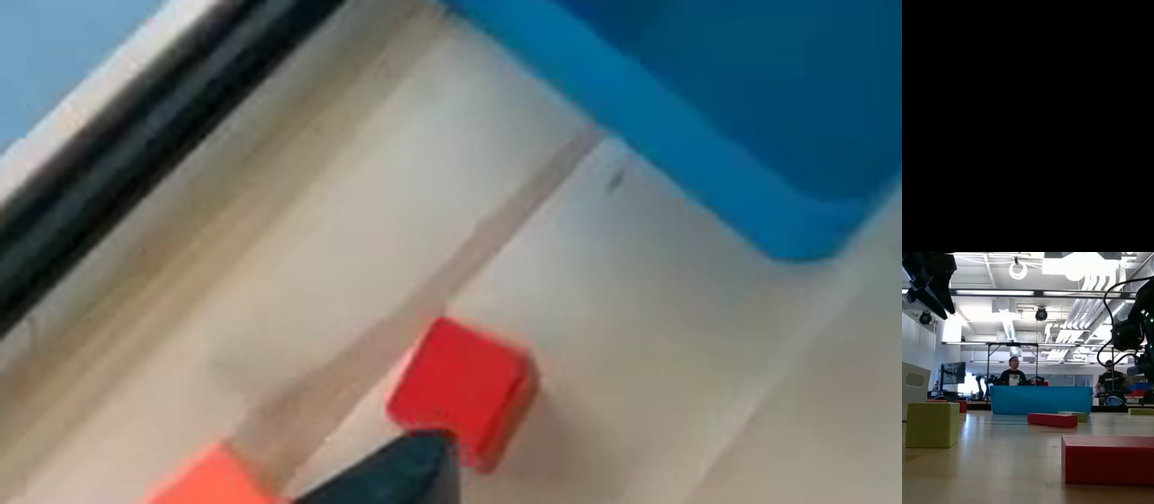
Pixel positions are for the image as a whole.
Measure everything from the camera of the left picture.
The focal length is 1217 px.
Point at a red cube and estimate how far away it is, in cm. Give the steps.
Location: (466, 390)
Opposite edges: (409, 359), (521, 421)
Size in the image = √((521 - 409)² + (421 - 359)²) = 128 px
Real size ≈ 3.3 cm
Depth = focal length · real size / size in the image = 1217 · 3.3 / 128 = 31.4 cm
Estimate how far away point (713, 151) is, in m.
0.310
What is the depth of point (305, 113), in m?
0.374
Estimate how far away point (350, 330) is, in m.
0.351
